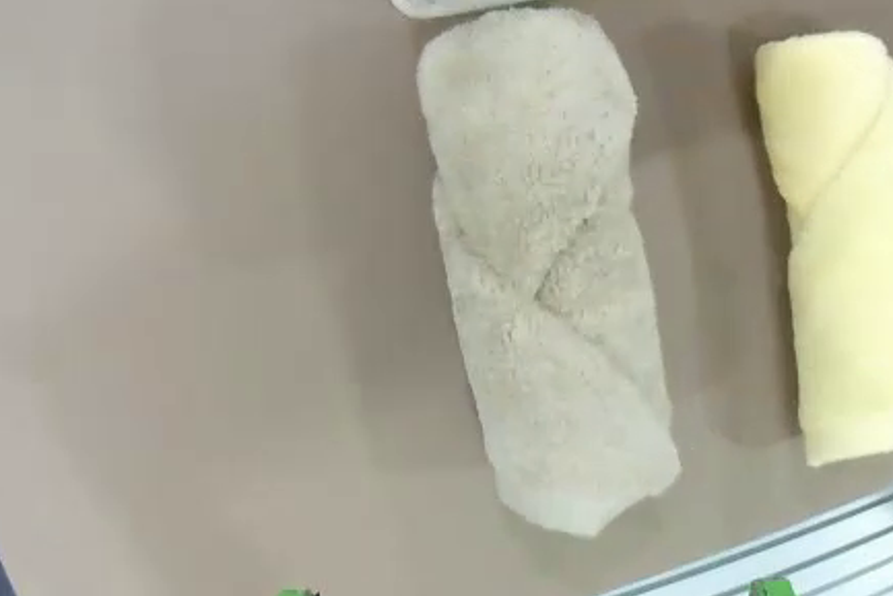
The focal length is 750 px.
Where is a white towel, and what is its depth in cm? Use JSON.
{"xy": [528, 100], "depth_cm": 27.6}
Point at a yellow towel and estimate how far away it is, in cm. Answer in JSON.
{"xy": [863, 275], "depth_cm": 33.0}
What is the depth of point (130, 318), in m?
0.336
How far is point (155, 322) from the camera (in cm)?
33.8
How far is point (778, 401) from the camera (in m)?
0.401
